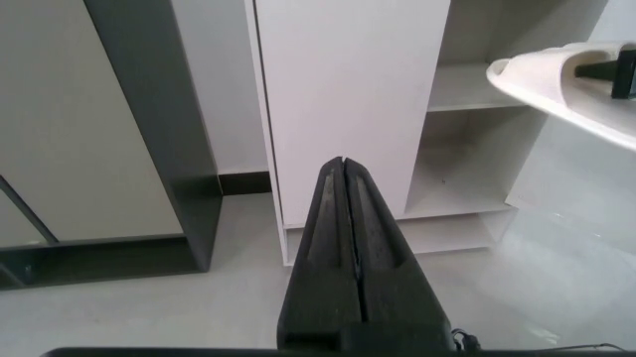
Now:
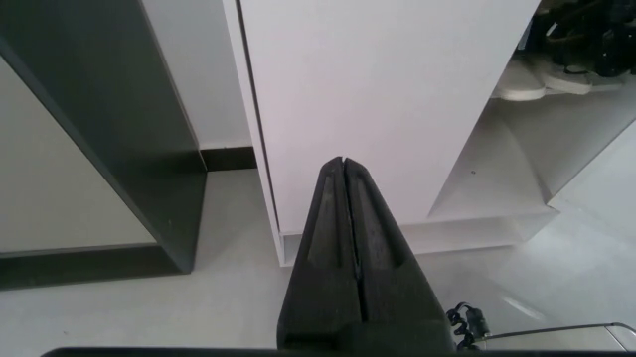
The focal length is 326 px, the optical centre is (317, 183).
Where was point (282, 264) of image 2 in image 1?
[285, 263]
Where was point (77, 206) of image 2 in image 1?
[128, 195]
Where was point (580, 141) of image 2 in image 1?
[518, 145]
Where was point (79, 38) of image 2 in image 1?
[149, 71]
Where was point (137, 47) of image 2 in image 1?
[180, 86]
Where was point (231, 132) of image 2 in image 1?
[245, 158]
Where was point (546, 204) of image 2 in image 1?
[503, 202]
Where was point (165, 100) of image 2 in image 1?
[195, 128]
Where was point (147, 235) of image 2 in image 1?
[176, 227]
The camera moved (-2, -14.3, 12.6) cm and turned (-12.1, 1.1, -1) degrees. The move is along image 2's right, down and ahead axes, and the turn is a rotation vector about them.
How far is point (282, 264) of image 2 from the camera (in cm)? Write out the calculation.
In image 1: (285, 263)
Lens distortion: small
With the camera's turn undone = (285, 263) rotated by (12.1, -1.1, 1) degrees = (279, 192)
Parallax in y = 192 - 264 = -72 px
Pixels from centre = 192 - 183 = 9 px
Depth = (focal length * move down - pixels from centre * move ahead) / parallax = (326 * (-14.3) - 9 * 12.6) / (-72) = (-4661.8 - 113.4) / (-72) = -4775.2 / (-72) = 66.3 cm
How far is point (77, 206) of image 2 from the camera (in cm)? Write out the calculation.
In image 1: (128, 195)
Lens distortion: small
With the camera's turn undone = (128, 195) rotated by (12.1, -1.1, 1) degrees = (117, 122)
Parallax in y = 122 - 206 = -84 px
Pixels from centre = 122 - 183 = -61 px
Depth = (focal length * move down - pixels from centre * move ahead) / parallax = (326 * (-14.3) - (-61) * 12.6) / (-84) = (-4661.8 - (-768.6)) / (-84) = -3893.2 / (-84) = 46.3 cm
